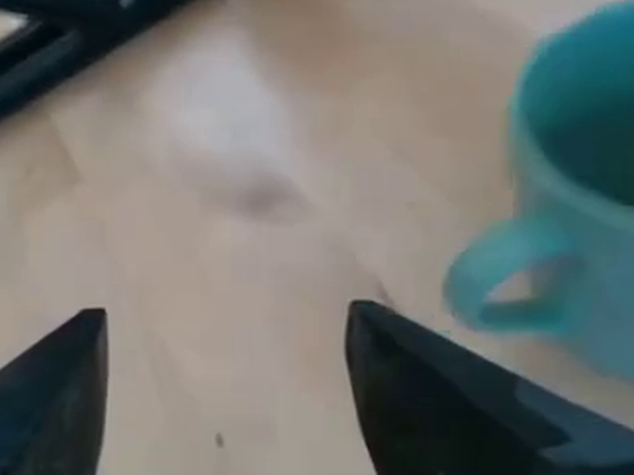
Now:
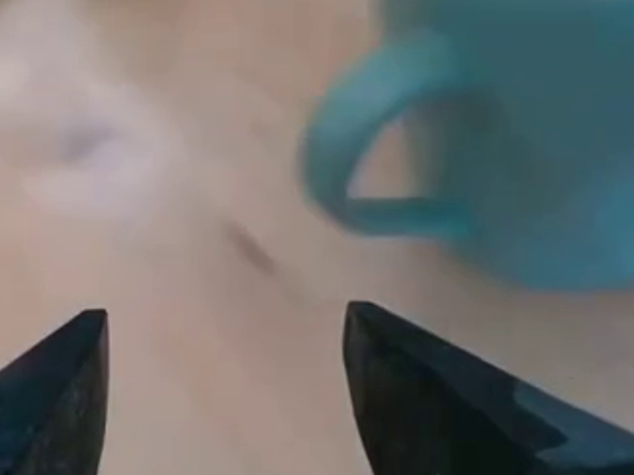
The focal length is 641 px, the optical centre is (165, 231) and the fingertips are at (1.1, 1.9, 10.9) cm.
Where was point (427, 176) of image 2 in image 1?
[541, 291]
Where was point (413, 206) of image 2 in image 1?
[527, 314]
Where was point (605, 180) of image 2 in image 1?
out of view
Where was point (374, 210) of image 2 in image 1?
[502, 314]
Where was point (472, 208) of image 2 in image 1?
[573, 319]
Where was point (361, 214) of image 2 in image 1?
[493, 317]
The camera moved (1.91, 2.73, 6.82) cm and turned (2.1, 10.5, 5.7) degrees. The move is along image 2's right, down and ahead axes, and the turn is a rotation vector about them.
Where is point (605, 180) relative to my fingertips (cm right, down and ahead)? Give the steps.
Match in image 1: out of view, so can't triangulate
Estimated depth: about 12.3 cm
Right of the camera: about 8.6 cm
Down from the camera: about -1.0 cm
Offset = (right, down, depth) - fingertips = (8.6, -1.0, 12.3) - (1.1, 1.9, 10.9) = (7.5, -2.9, 1.4) cm
Is that point where the fingertips would close? no
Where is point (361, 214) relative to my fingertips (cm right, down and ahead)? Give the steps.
Match in image 1: (493, 317)
Lens distortion: small
With the camera's turn undone = (493, 317) rotated by (-2.1, -10.5, -5.7) degrees = (365, 309)
Disparity in y = 309 - 214 = 95 px
Pixels from centre = 309 - 231 = 78 px
Depth = (focal length * move down - pixels from centre * move ahead) / disparity = (641 * 2.73 - 78 * 6.82) / 95 = (1749.93 - 531.96) / 95 = 1217.97 / 95 = 12.8 cm
Right of the camera = (x - centre x) * depth / focal length = (361 - 165) * 12.8 / 641 = 3.9 cm
Down from the camera = (y - centre y) * depth / focal length = (214 - 231) * 12.8 / 641 = -0.3 cm
Offset = (right, down, depth) - fingertips = (3.9, -0.3, 12.8) - (1.1, 1.9, 10.9) = (2.8, -2.2, 1.9) cm
Is that point where the fingertips would close? no
